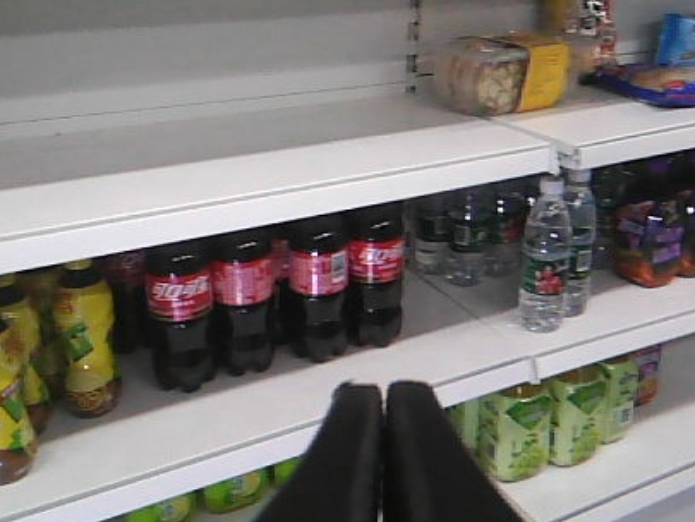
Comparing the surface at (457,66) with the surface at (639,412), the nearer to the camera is the surface at (457,66).
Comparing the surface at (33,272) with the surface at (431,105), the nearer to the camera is the surface at (33,272).
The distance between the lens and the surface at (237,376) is 110 centimetres.
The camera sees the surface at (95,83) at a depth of 109 centimetres.
